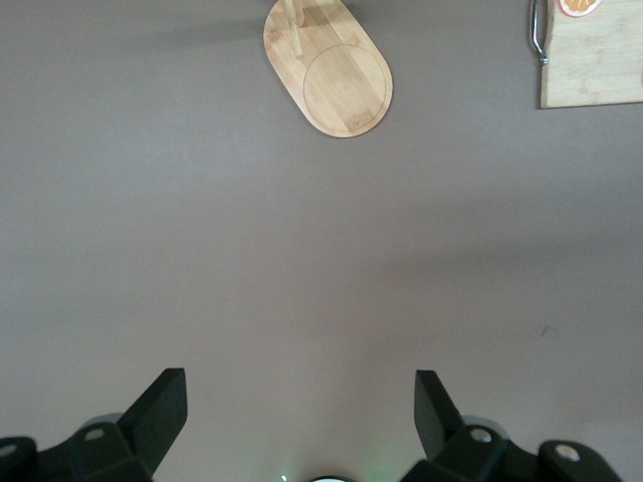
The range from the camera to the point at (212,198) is 23.8 inches.
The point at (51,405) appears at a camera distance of 26.9 inches.
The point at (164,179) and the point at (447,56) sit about 18.1 inches from each other.
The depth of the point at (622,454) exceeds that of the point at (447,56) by 4.6 inches.
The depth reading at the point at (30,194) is 24.0 inches.
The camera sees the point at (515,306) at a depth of 24.7 inches.
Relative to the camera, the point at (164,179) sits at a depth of 23.6 inches.
